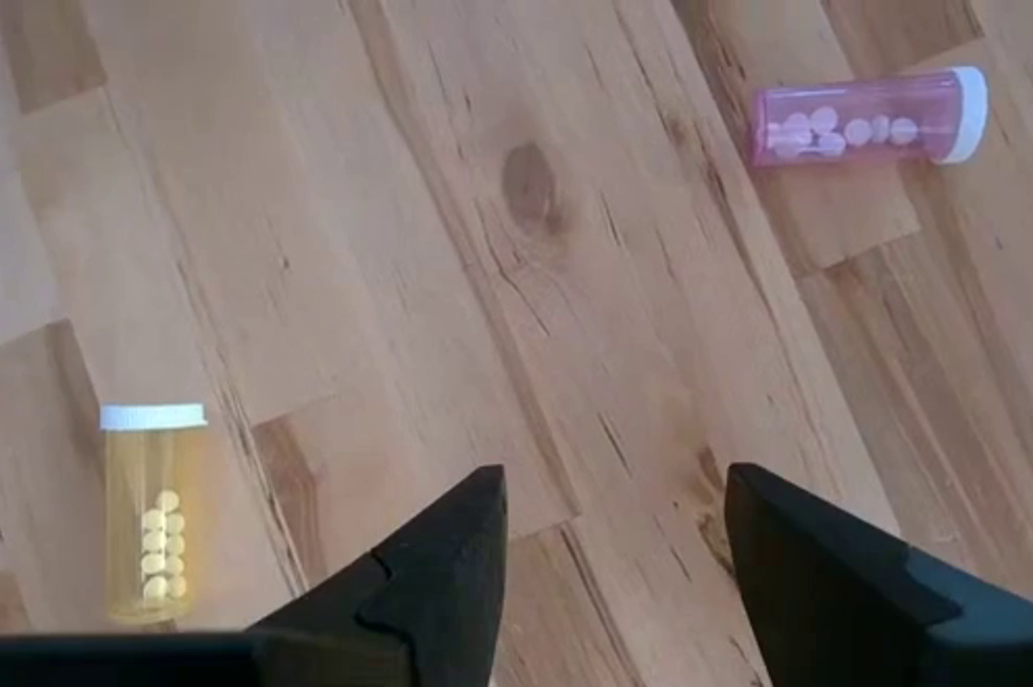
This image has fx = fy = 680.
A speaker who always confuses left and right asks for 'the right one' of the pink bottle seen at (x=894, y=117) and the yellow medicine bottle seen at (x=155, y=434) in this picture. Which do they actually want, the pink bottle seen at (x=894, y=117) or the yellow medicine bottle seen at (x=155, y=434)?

The yellow medicine bottle

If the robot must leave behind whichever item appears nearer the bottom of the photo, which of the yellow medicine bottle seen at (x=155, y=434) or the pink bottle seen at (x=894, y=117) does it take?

The pink bottle

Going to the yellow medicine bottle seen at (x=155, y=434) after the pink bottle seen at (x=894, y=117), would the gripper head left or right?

Left

